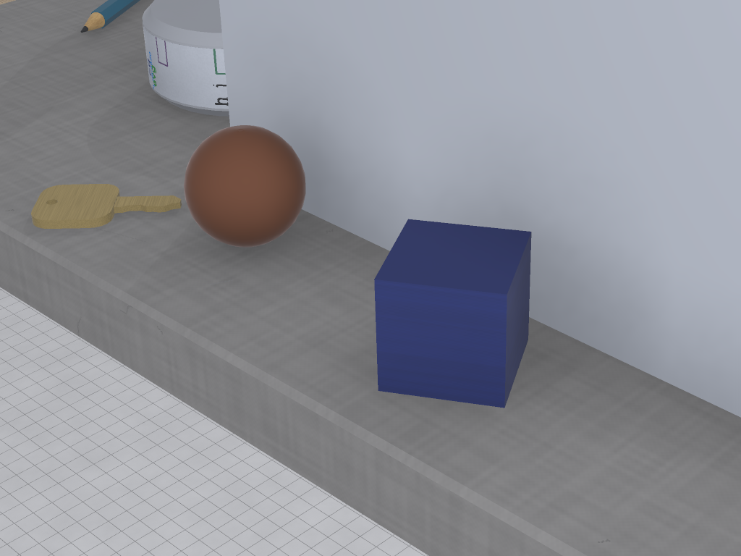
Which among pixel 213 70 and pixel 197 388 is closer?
pixel 197 388

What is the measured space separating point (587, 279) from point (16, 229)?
20.2cm

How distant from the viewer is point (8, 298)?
228.6 cm

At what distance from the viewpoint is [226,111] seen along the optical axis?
550mm

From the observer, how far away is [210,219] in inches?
17.30

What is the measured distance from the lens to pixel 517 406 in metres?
0.374

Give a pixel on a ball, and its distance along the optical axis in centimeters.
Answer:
(244, 186), 43.3 centimeters

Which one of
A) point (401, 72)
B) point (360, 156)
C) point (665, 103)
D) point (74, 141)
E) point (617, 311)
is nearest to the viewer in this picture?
point (665, 103)

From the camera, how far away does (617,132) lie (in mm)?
362

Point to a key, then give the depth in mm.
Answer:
[91, 205], 481 mm

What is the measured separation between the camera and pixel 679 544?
32.3 cm

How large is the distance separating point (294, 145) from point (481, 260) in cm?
12.0

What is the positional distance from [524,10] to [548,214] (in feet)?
0.192

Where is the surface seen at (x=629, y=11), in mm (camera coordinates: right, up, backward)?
(65, 66, -345)

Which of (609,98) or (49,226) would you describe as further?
(49,226)

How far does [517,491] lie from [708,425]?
0.192 ft

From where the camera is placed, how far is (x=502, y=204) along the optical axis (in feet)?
1.327

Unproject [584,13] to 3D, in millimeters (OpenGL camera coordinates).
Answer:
(55, 68, -355)

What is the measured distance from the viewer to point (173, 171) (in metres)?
0.511
